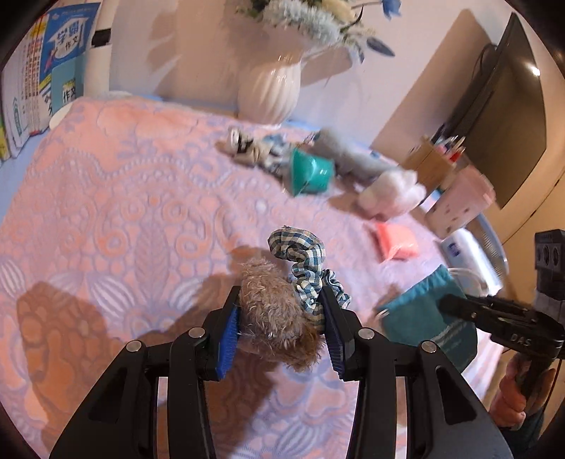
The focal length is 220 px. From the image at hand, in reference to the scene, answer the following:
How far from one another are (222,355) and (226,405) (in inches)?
2.27

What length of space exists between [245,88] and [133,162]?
7.71 inches

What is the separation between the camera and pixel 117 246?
119 millimetres

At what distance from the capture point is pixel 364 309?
0.562 feet

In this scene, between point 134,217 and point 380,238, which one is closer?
point 134,217

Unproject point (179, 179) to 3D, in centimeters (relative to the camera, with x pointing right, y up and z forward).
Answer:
(-9.1, 5.1, 17.8)

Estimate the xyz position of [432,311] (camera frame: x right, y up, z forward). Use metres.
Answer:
(0.138, -0.068, 0.153)

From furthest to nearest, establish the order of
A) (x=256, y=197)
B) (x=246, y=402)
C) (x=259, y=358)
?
(x=256, y=197)
(x=259, y=358)
(x=246, y=402)

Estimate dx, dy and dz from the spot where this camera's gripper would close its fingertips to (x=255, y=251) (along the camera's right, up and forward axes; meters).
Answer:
(-0.019, 0.023, 0.036)

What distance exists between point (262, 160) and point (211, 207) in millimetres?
85

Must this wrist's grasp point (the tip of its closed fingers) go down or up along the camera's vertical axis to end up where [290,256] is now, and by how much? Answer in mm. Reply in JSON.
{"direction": "up", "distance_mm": 23}

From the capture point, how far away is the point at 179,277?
5.10 inches

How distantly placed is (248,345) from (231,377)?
1.06 inches

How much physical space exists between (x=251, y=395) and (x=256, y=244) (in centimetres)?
11.0

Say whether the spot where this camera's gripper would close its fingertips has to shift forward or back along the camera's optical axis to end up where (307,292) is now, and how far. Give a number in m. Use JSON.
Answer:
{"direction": "back", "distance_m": 0.021}

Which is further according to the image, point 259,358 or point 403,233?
point 403,233

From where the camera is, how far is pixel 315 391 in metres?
0.115

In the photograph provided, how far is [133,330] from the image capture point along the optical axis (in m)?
0.097

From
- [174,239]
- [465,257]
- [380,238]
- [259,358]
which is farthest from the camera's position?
[465,257]

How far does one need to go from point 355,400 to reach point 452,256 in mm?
302

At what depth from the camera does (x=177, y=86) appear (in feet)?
0.964

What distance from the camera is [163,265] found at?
0.425ft

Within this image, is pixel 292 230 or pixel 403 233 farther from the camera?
pixel 403 233

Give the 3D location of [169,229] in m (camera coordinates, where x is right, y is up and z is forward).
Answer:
(-0.082, 0.005, 0.146)

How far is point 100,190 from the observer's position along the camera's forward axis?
0.133m

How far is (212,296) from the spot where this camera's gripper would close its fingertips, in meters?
0.043

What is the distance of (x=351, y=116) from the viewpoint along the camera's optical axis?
41.8cm
